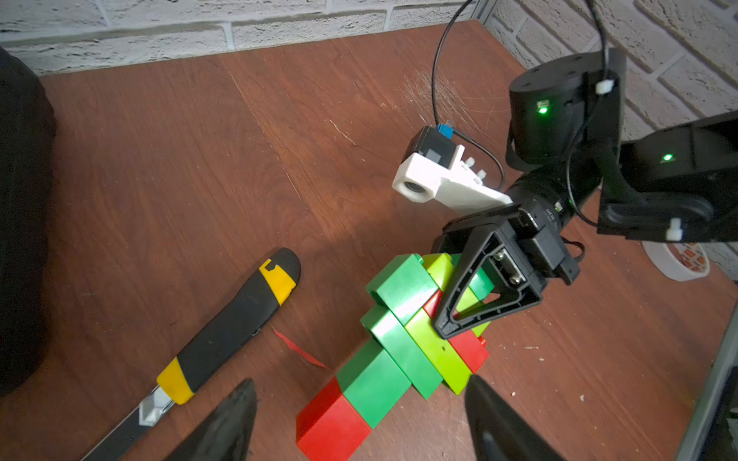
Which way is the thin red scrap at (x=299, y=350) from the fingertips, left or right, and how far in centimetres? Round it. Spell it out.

Left: six centimetres.

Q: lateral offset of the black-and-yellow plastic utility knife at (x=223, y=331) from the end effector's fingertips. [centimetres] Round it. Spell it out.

Left: twelve centimetres.

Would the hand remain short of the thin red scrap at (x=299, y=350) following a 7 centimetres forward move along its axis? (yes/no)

Yes.

